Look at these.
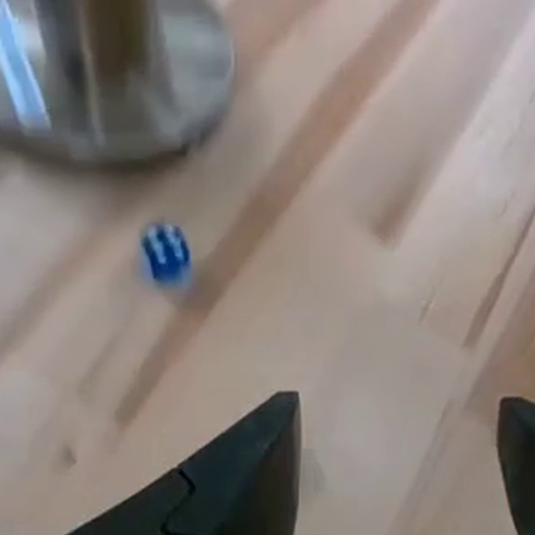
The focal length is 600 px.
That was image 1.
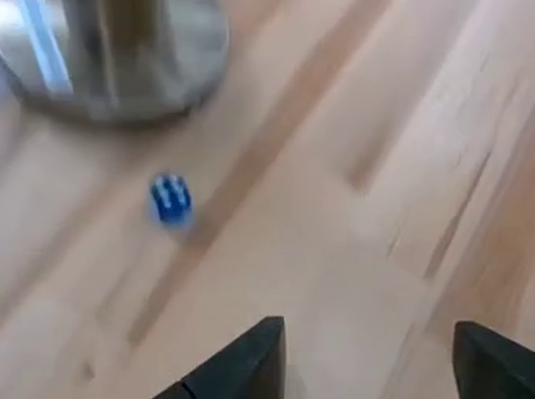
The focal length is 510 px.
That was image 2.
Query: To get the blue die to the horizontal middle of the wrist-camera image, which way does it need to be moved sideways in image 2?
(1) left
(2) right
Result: 2
